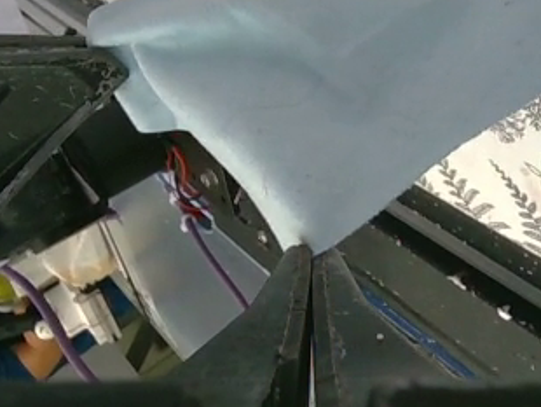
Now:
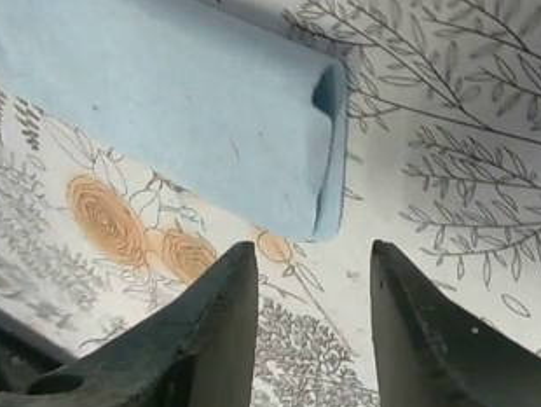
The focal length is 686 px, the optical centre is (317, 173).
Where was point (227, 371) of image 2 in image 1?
on the gripper
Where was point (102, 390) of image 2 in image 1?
on the gripper
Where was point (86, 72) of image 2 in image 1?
out of view
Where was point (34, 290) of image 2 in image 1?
hidden
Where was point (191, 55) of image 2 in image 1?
out of view
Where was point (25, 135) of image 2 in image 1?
out of view
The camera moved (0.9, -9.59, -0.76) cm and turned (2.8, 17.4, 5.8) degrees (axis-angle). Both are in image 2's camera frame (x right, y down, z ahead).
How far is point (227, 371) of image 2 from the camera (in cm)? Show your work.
Same point in image 1: it moves with the camera, so can't triangulate
Depth by eye ≈ 10.5 cm
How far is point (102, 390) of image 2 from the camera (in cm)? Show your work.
Same point in image 1: it moves with the camera, so can't triangulate
Depth by eye ≈ 7.2 cm
